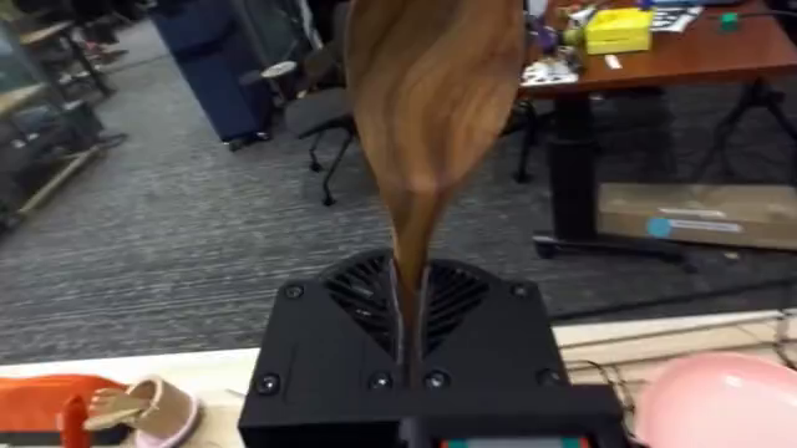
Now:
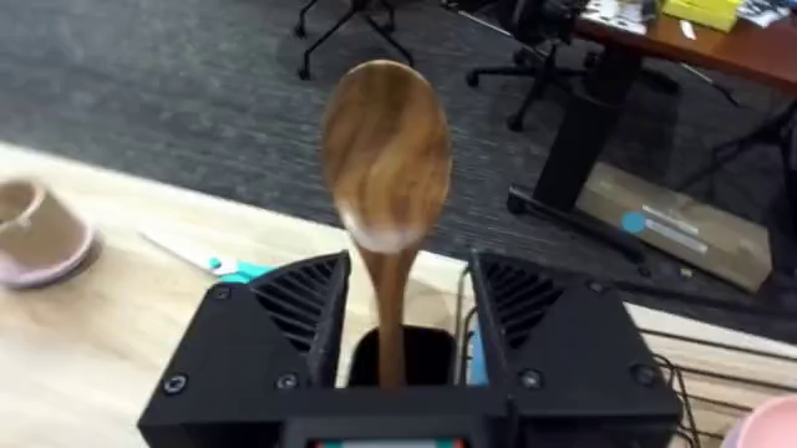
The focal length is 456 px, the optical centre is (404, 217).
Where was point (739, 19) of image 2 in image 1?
[655, 34]
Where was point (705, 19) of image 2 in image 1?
[624, 47]
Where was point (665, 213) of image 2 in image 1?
[683, 208]
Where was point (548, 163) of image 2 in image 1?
[555, 204]
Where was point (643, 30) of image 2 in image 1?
[575, 78]
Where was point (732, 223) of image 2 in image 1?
[756, 193]
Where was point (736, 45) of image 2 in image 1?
[663, 57]
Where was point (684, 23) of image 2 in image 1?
[608, 57]
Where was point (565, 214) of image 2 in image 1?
[591, 242]
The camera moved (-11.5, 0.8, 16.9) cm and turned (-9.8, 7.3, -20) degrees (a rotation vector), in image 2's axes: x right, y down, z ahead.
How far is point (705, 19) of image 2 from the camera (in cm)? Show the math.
Same point in image 1: (624, 47)
Lens distortion: small
With the camera's turn undone = (624, 47) rotated by (9.8, -7.3, 20) degrees = (626, 46)
Parallax in x = 626 - 705 = -79 px
Pixels from centre = 626 - 404 = 222 px
Depth = (focal length × move right - pixels from centre × move ahead) / parallax = (456 × (-11.5) - 222 × 16.9) / (-79) = (-5244 - 3751.8) / (-79) = -8995.8 / (-79) = 113.9 cm
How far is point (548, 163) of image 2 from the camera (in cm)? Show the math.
Same point in image 1: (555, 204)
Lens distortion: small
With the camera's turn undone = (555, 204) rotated by (9.8, -7.3, 20) degrees = (504, 170)
Parallax in x = 504 - 548 = -44 px
Pixels from centre = 504 - 404 = 100 px
Depth = (focal length × move right - pixels from centre × move ahead) / parallax = (456 × (-11.5) - 100 × 16.9) / (-44) = (-5244 - 1690) / (-44) = -6934 / (-44) = 157.6 cm
